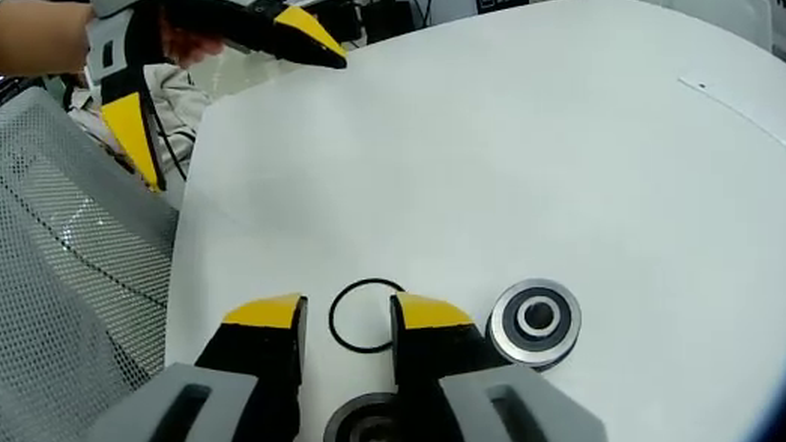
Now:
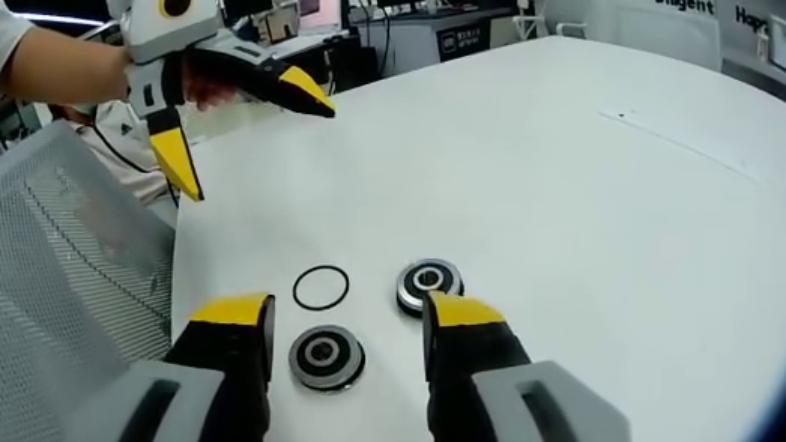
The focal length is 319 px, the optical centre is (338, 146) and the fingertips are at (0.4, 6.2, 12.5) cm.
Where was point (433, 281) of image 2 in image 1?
[548, 319]
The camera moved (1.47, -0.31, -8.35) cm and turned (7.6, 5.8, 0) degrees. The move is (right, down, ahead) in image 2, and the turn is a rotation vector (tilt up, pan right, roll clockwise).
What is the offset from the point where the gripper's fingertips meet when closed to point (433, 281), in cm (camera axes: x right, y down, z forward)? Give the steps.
Same point in image 1: (548, 319)
Lens distortion: too large to triangulate
Estimated depth: about 17.9 cm
Right of the camera: about 5.9 cm
Down from the camera: about 8.4 cm
Offset = (right, down, depth) - fingertips = (5.9, 8.4, 17.9) - (0.4, 6.2, 12.5) = (5.5, 2.2, 5.4) cm
Between the fingers? no
